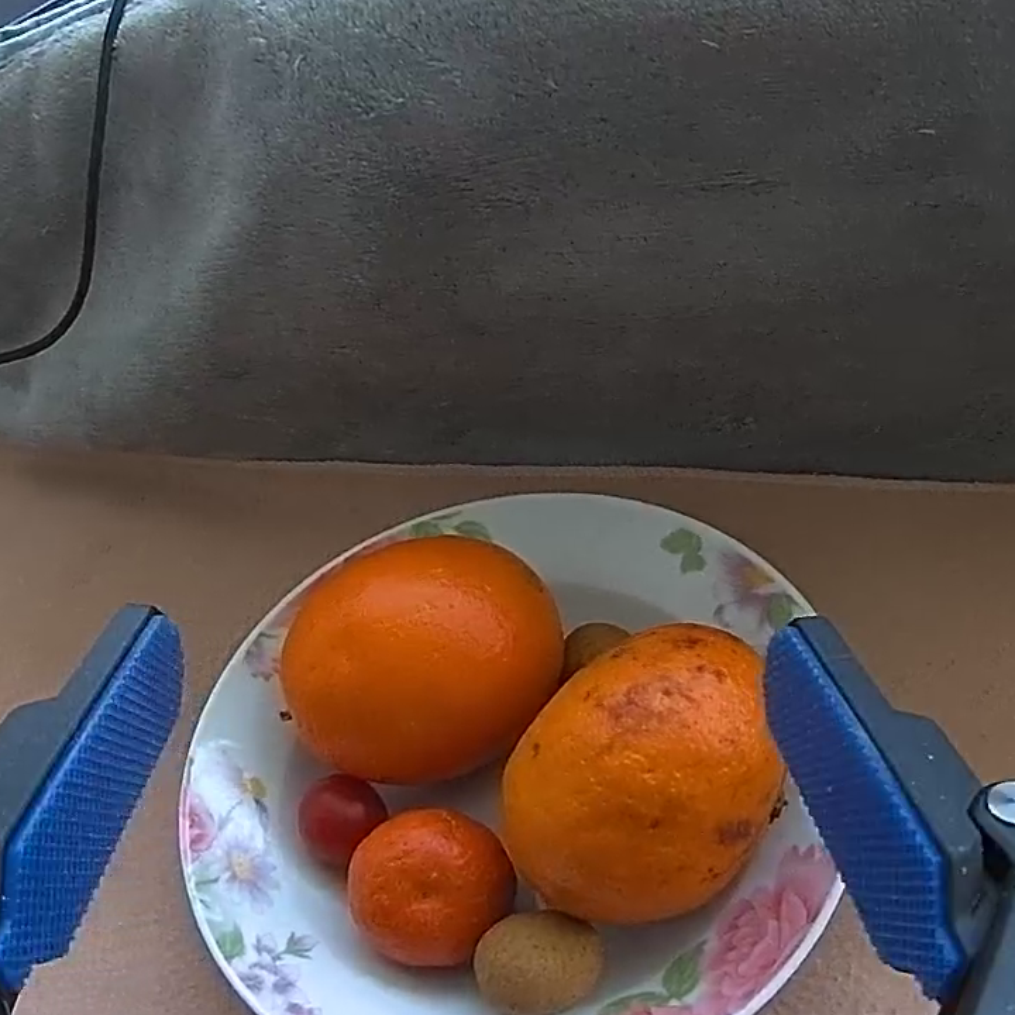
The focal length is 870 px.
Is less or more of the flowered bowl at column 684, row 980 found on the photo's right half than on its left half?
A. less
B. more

B

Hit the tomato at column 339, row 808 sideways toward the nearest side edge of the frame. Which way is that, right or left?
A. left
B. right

A

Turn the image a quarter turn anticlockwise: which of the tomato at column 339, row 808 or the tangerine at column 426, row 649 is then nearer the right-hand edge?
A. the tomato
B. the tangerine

A

